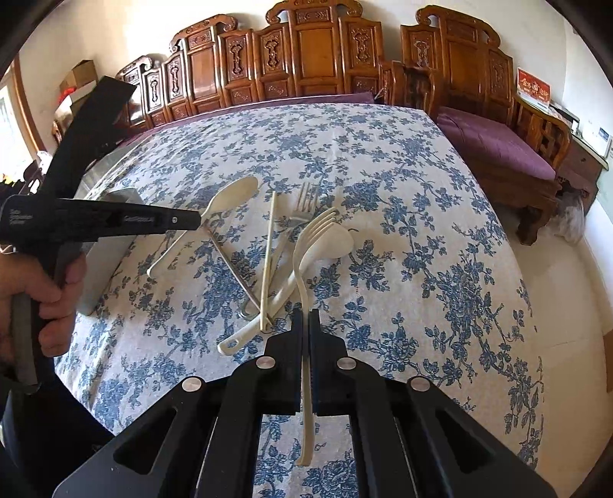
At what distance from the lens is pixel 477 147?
580 millimetres

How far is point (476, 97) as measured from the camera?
2.607 feet

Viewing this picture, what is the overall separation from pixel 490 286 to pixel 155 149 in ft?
2.702

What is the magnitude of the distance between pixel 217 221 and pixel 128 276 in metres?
0.146

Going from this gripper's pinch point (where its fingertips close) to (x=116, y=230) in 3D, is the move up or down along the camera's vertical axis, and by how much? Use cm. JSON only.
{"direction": "up", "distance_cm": 5.2}

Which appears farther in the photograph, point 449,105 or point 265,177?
point 449,105

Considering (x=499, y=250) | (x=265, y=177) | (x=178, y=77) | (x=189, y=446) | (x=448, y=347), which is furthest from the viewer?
(x=178, y=77)

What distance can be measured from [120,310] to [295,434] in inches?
9.46

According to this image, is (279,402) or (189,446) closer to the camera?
(189,446)

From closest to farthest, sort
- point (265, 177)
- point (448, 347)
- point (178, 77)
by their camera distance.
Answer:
point (448, 347)
point (265, 177)
point (178, 77)

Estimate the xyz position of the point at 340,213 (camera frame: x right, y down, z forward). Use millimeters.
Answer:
(42, -53, 271)

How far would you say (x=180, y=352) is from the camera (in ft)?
0.602

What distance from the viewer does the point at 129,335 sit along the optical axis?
0.196 meters

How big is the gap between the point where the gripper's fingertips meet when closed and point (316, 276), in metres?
0.094

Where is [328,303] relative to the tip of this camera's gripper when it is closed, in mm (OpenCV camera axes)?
(19, 2, 72)

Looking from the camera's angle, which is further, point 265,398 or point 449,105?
point 449,105

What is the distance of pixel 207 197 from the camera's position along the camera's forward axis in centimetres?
32.7

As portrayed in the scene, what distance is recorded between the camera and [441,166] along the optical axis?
32.4cm

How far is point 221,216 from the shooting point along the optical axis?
0.961 feet

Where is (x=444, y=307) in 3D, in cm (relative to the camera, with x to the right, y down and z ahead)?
(12.6, 4.4, 18.3)

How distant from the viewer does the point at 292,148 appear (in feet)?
1.292

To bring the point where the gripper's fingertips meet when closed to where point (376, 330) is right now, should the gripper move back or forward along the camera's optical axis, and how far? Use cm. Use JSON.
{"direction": "forward", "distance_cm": 5.2}

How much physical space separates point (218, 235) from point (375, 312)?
198 millimetres

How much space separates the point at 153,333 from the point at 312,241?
0.188 m

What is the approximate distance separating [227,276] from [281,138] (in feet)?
1.087

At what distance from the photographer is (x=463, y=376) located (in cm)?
14.2

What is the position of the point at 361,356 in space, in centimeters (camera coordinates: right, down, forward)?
(4.4, 7.6, 16.9)
